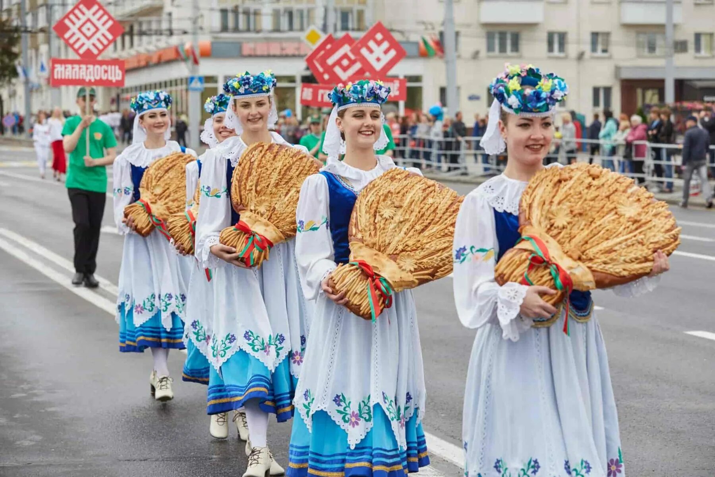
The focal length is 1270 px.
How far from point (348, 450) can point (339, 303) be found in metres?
0.65

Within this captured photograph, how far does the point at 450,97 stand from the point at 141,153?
28.4 meters

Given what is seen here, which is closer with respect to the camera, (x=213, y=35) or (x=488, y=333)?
(x=488, y=333)

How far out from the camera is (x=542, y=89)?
4.66 meters

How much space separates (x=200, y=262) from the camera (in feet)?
24.0

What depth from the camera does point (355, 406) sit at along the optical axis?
18.2 feet

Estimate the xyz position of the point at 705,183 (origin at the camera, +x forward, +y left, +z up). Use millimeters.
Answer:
(23141, -6317, 1007)

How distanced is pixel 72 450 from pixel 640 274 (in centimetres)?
402

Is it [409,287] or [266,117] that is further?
[266,117]

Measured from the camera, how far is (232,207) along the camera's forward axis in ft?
22.7

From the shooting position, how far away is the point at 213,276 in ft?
23.3

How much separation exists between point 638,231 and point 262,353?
2845mm

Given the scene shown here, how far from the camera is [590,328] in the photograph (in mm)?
4688

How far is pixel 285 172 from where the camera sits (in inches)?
261

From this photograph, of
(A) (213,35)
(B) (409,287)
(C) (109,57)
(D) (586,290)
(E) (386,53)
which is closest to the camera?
(D) (586,290)

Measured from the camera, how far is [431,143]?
34031mm

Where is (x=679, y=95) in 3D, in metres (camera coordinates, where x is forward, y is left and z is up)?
(68.00, -17.18, 7.64)

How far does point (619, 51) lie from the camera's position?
66688mm

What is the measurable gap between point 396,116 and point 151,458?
32.7 m

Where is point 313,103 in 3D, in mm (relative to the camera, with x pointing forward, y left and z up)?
(22562, 784, 2388)

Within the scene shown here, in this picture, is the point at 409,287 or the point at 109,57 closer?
the point at 409,287

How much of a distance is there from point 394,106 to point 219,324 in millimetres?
48009

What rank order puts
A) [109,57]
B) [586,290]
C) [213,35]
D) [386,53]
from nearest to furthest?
[586,290], [386,53], [213,35], [109,57]
